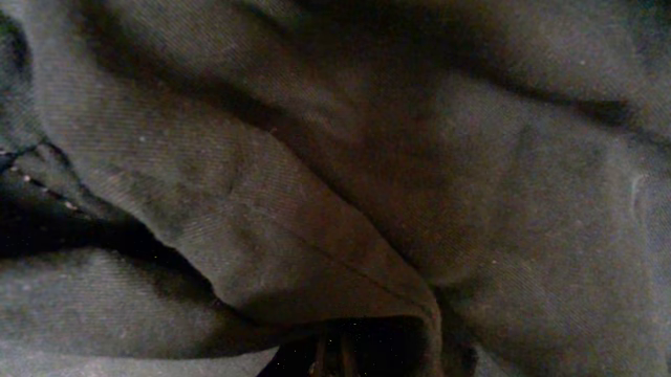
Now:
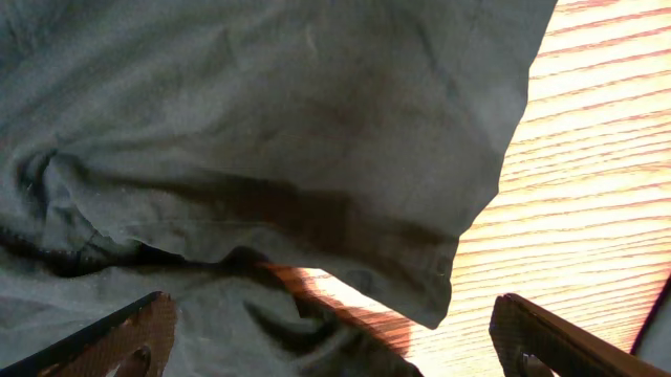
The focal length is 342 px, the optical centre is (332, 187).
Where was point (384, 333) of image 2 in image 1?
out of view
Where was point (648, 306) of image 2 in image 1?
out of view
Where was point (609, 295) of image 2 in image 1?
out of view
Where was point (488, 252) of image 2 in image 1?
out of view
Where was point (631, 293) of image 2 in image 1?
out of view
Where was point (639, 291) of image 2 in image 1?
out of view
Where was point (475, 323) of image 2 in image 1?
out of view
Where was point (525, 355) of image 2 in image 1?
on the gripper
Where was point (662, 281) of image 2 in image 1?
out of view
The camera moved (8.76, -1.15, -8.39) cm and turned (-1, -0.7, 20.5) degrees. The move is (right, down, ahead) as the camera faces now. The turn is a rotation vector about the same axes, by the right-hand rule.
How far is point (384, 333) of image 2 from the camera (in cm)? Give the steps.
In image 1: out of view, so can't triangulate
Depth: about 21.1 cm
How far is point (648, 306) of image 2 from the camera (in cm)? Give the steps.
In image 1: out of view, so can't triangulate
Depth: about 22.1 cm
